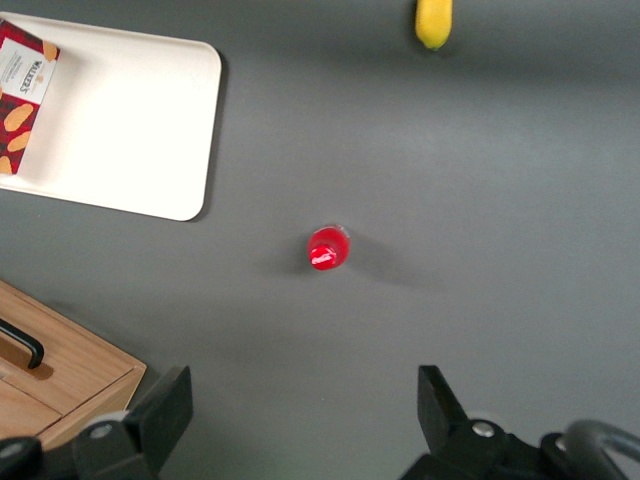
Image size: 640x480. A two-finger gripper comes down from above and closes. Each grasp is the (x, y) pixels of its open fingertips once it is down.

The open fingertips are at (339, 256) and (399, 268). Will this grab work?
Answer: No

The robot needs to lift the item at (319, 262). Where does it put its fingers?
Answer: [[303, 236], [348, 264]]

